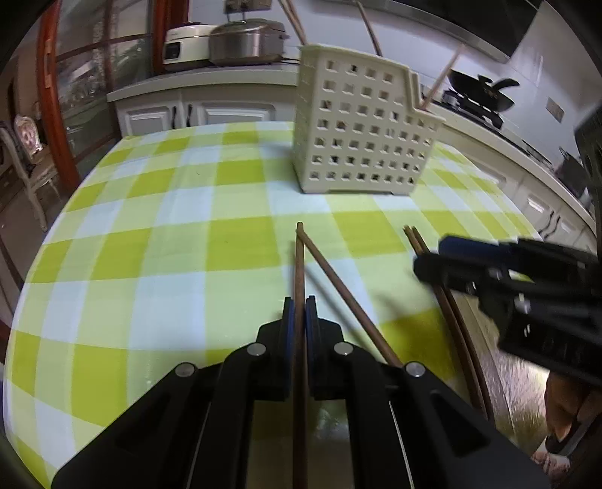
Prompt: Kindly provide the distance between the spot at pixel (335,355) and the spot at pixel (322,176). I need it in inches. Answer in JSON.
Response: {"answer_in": 7.1}

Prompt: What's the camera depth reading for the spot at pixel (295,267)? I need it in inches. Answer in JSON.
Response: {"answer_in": 6.3}

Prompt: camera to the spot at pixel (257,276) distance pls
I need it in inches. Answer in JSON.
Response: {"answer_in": 6.4}

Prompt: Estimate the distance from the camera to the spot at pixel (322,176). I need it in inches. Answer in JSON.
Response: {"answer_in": 8.7}

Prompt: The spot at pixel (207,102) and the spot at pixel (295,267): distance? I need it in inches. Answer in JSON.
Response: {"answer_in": 26.3}

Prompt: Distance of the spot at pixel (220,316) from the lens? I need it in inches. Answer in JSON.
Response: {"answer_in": 5.4}

